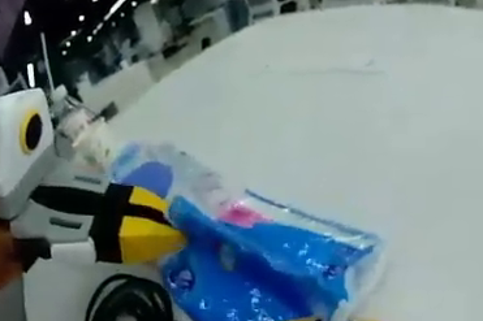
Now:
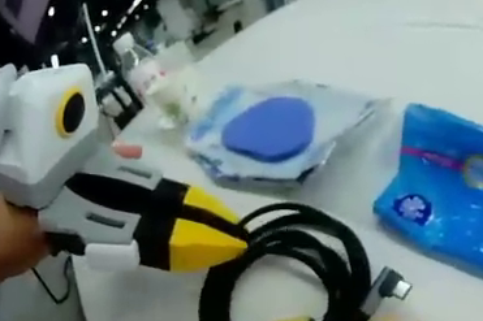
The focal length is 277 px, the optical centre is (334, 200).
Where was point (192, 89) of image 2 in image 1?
[106, 143]
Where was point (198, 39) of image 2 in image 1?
[169, 53]
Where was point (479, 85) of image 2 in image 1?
[310, 149]
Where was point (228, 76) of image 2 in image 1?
[148, 121]
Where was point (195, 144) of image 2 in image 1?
hidden
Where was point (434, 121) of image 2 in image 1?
[185, 218]
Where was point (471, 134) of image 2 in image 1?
[210, 229]
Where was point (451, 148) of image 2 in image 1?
[206, 237]
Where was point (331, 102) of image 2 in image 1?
[182, 171]
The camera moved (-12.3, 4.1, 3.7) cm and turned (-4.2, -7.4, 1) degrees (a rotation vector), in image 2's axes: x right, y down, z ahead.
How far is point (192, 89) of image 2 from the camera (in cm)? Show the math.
Same point in image 1: (106, 143)
Lens distortion: too large to triangulate
Depth by eye ≈ 30.4 cm
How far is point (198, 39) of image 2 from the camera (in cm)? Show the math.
Same point in image 1: (169, 53)
Lens distortion: too large to triangulate
Depth by eye ≈ 411.7 cm
